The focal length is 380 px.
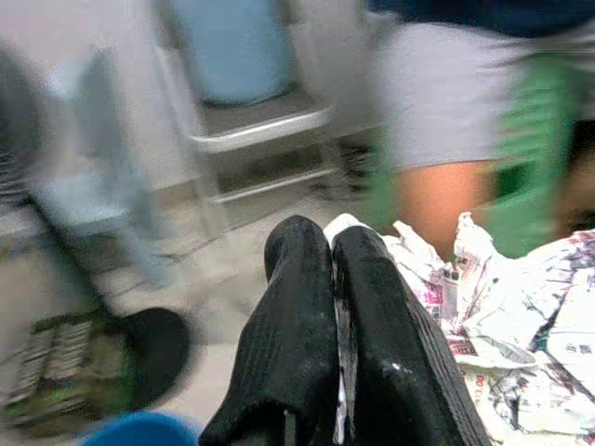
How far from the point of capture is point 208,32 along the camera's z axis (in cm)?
101.0

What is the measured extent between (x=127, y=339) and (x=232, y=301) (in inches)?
10.64

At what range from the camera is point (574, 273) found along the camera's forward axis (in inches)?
4.47

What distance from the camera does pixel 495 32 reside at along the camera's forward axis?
53.9 cm

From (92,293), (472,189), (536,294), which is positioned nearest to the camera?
(536,294)

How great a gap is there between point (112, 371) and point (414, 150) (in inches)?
30.35

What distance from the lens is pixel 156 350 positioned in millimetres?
921

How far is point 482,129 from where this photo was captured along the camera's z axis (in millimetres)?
519

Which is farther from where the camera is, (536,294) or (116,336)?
(116,336)

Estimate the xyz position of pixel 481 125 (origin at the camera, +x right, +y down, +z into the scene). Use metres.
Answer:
(0.254, -0.132, 0.519)

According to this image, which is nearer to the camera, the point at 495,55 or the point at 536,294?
the point at 536,294

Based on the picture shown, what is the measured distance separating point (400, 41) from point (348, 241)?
1.944ft

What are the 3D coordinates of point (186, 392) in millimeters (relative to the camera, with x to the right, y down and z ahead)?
(-249, 387, 853)

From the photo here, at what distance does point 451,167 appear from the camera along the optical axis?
51.8 centimetres

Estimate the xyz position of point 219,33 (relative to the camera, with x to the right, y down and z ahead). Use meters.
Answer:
(-0.206, -0.503, 1.011)

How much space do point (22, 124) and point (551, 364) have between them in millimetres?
570

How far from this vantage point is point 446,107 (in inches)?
20.66

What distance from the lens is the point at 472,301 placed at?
0.110 meters

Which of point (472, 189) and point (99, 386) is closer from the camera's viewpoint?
point (472, 189)

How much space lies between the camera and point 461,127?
0.518 meters

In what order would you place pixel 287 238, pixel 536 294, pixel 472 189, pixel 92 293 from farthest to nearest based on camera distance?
pixel 92 293 > pixel 472 189 > pixel 536 294 > pixel 287 238

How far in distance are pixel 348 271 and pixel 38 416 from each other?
93.8 centimetres
